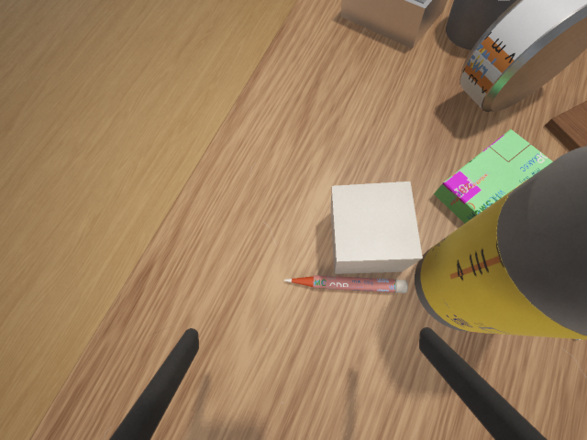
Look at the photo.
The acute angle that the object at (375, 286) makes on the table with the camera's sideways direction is 4°.
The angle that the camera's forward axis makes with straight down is 20°.
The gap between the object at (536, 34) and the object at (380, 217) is 9.4cm.
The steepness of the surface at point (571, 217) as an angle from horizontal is 64°.
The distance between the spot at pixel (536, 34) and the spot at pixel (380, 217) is 14.3cm.
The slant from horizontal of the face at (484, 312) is 90°.
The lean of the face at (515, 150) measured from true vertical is 90°.
